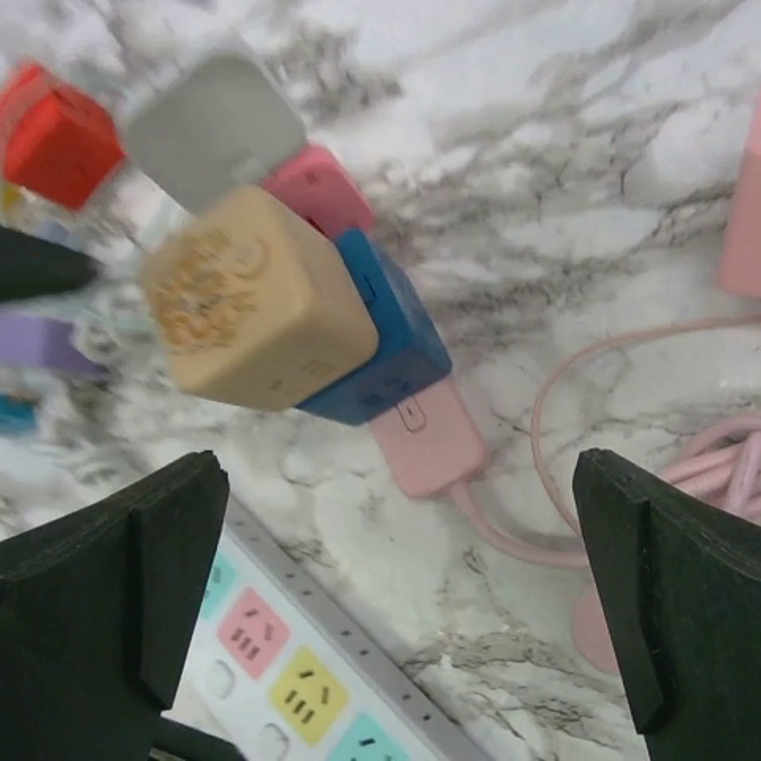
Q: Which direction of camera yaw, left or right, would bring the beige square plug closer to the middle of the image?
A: left
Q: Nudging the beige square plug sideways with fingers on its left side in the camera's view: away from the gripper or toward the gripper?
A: toward the gripper
